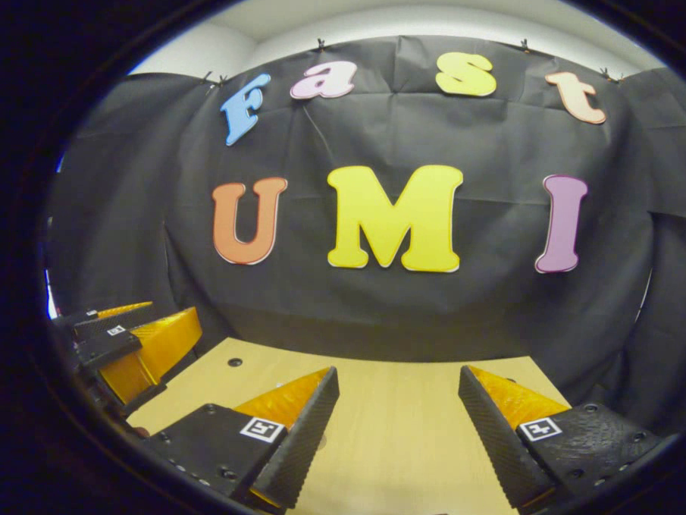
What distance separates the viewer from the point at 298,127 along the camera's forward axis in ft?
2.32

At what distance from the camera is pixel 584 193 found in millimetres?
443

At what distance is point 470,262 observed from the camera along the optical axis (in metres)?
0.57

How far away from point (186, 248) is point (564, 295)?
47.66 inches

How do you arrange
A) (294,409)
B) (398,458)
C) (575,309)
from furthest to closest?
(575,309) → (398,458) → (294,409)

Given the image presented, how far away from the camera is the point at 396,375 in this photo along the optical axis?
0.65 metres

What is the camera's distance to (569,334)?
497mm

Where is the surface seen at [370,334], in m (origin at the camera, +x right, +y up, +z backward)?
(0.074, -0.247, -0.683)

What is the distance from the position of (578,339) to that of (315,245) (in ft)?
2.95

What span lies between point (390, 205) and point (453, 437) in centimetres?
64.6

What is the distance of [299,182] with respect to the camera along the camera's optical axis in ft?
2.33

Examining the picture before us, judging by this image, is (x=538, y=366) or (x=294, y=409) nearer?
(x=294, y=409)

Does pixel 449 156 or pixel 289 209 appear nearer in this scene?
pixel 449 156

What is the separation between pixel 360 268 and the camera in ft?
2.19

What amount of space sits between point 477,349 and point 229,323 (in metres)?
0.85

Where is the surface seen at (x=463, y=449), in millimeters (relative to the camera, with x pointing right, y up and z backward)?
(215, -431, -308)

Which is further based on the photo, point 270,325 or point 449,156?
point 270,325

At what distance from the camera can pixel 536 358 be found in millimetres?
543

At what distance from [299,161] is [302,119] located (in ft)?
0.59

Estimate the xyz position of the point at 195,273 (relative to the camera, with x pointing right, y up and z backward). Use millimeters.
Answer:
(-541, -46, -786)

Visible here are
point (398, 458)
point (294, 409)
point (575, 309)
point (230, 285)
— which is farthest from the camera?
point (230, 285)

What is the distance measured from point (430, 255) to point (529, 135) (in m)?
0.52

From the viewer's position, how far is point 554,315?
1.685 ft
